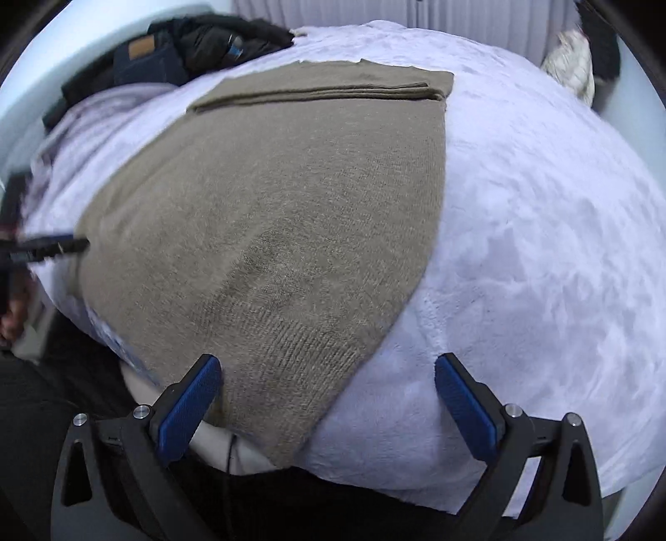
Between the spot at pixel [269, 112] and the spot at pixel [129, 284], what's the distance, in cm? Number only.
24.2
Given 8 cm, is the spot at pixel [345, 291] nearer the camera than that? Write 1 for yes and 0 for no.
0
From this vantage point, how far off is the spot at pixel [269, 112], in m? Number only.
0.247
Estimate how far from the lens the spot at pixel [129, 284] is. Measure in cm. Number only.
13.3
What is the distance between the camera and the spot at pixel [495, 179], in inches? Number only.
5.3
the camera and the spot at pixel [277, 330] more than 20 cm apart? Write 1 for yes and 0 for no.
0
